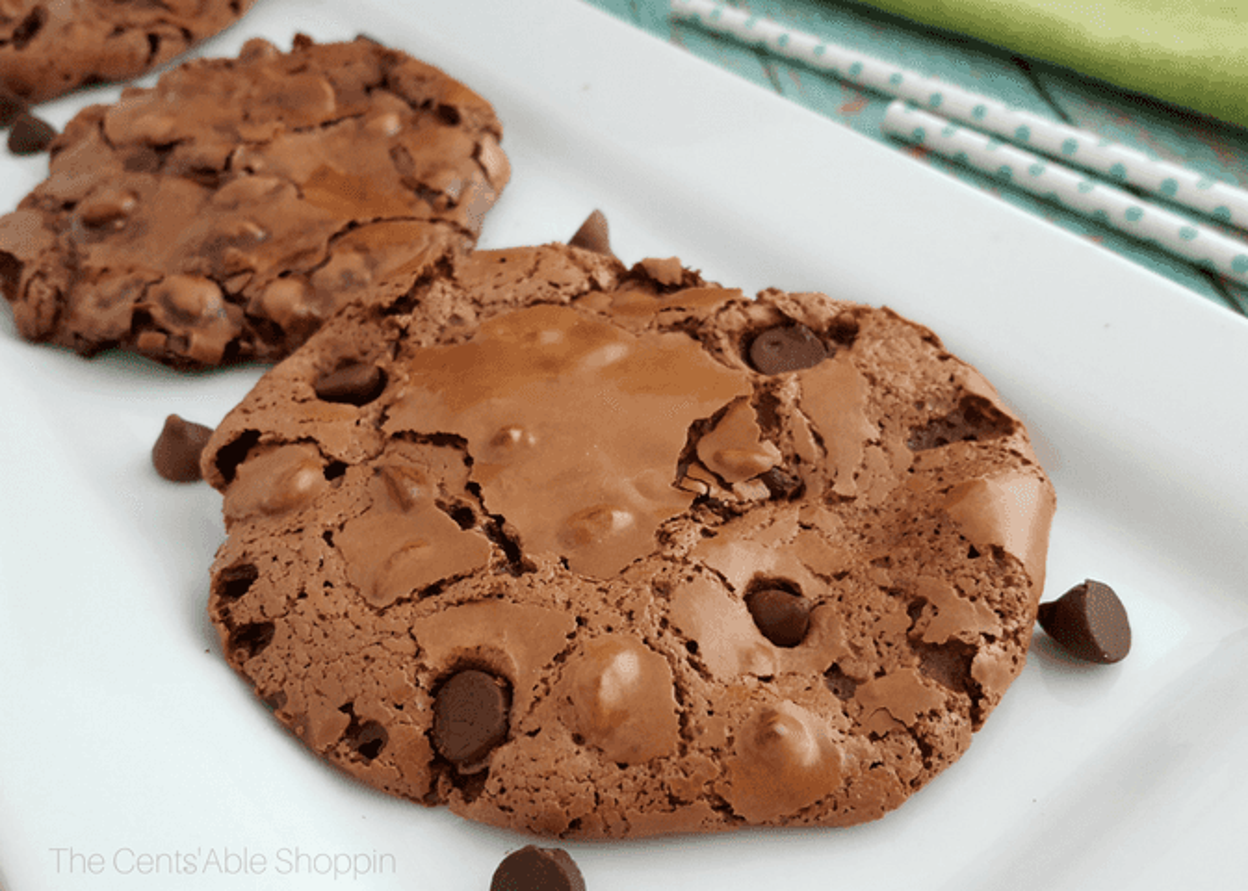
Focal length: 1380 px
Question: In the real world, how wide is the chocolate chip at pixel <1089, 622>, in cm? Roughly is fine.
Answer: 1

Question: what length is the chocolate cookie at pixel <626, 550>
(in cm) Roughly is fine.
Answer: 9

